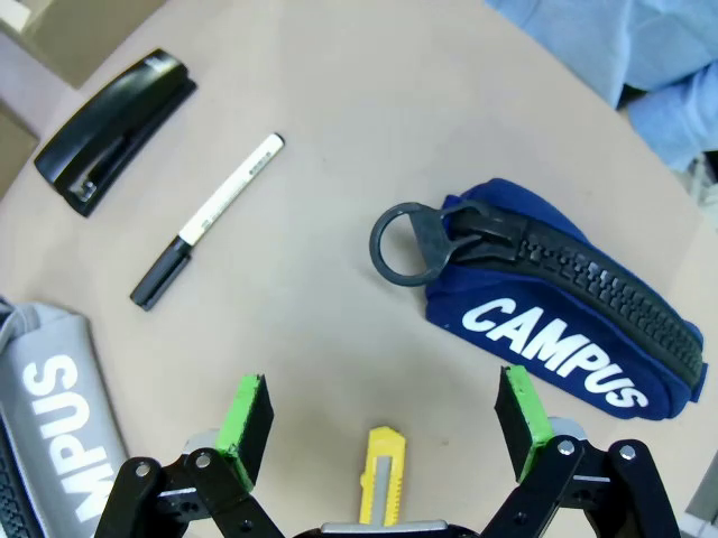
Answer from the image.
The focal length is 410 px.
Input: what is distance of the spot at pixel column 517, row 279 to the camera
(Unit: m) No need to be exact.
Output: 0.18 meters
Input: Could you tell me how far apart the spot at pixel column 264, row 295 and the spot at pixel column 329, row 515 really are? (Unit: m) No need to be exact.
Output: 0.15 meters
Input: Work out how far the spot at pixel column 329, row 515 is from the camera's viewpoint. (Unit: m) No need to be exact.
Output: 0.24 meters
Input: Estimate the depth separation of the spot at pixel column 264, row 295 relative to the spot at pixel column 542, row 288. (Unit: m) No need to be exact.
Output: 0.05 meters
